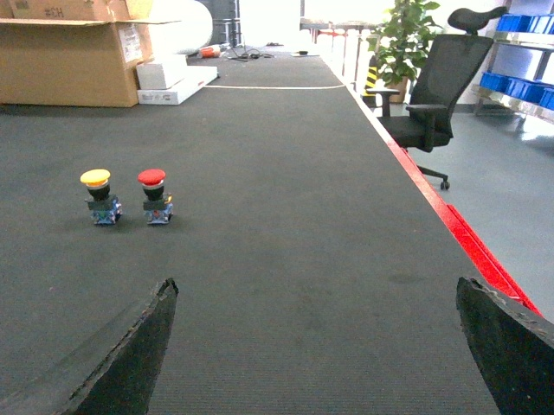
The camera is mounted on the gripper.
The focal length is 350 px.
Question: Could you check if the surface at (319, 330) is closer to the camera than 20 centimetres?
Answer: Nope

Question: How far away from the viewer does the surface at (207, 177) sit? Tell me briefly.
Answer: Estimated at 68.0 centimetres.

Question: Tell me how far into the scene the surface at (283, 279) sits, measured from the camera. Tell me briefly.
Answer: Looks like 42.5 centimetres.

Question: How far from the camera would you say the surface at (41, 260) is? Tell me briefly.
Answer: It's about 44.9 centimetres away.

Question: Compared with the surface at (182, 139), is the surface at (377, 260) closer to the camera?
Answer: Yep

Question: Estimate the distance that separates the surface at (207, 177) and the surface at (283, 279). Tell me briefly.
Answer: Best guess: 33.2 centimetres.

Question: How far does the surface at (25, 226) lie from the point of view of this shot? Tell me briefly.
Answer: Its depth is about 51.7 centimetres.

